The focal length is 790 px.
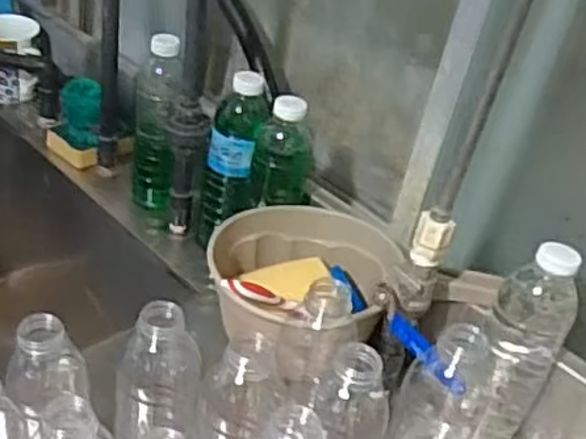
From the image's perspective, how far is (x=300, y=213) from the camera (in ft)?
2.657

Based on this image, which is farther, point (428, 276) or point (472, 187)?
point (472, 187)

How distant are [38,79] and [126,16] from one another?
206 mm

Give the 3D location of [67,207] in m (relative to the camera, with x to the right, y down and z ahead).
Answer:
(-0.303, -0.018, 1.036)

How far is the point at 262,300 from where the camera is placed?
0.713m

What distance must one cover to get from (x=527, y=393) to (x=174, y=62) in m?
0.490

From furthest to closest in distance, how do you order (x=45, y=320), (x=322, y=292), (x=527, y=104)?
(x=527, y=104) → (x=322, y=292) → (x=45, y=320)

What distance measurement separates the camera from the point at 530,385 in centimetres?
71.1

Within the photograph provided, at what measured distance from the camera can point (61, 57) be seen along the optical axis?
3.725ft

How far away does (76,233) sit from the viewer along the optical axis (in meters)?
1.039

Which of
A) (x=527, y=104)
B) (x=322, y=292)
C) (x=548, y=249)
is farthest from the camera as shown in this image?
(x=527, y=104)

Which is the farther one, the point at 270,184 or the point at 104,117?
the point at 104,117

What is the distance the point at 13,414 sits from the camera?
0.479 metres

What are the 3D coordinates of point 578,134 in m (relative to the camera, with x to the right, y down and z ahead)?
(0.253, -0.074, 0.761)

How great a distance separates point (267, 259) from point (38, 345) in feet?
1.206

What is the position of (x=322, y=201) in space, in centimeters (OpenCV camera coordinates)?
(2.9, -1.8, 85.3)

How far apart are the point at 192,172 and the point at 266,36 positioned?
24.1 centimetres

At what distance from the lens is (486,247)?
2.689 ft

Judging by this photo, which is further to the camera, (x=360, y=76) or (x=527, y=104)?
(x=360, y=76)

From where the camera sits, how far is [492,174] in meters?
0.807

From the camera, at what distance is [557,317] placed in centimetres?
64.3

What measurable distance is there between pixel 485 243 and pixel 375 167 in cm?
18.1

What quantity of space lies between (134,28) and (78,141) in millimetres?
159
